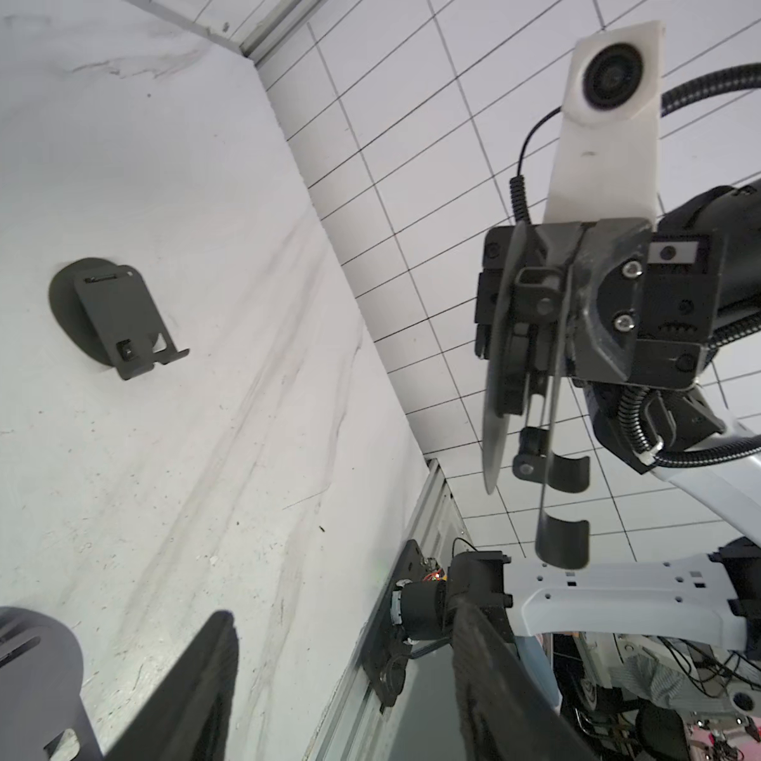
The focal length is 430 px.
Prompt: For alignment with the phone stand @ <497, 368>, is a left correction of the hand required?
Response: no

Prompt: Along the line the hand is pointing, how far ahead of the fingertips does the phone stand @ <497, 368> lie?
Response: 7.4 cm in the pointing direction.

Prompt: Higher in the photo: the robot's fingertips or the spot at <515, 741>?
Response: The robot's fingertips are higher in the photo.

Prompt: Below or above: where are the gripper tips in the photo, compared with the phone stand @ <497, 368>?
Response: In the photo, the gripper tips are below the phone stand @ <497, 368>.

